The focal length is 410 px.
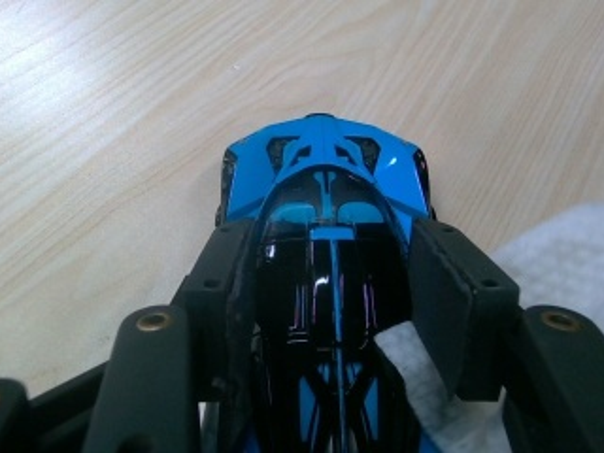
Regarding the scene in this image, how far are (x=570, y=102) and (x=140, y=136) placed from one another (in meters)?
0.190

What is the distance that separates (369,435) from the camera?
7.8cm

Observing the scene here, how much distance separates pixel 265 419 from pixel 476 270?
0.161ft

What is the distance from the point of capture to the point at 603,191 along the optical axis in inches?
6.40

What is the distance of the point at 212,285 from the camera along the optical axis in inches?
2.83

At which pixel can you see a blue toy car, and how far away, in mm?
(325, 178), 118 mm

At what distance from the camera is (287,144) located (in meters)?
0.135

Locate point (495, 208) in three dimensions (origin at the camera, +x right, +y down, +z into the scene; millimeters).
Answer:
(73, -7, 157)

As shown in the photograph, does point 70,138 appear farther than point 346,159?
Yes

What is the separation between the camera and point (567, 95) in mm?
189

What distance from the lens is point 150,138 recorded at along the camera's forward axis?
0.166m

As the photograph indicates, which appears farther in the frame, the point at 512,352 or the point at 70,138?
the point at 70,138

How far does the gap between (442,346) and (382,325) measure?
0.013 m

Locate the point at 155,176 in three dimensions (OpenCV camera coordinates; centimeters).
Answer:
(-5.6, -1.9, 15.7)

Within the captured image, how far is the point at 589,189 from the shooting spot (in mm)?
163

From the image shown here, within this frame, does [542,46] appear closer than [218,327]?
No

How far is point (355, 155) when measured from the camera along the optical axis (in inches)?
5.00

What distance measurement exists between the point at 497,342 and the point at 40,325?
0.130 metres
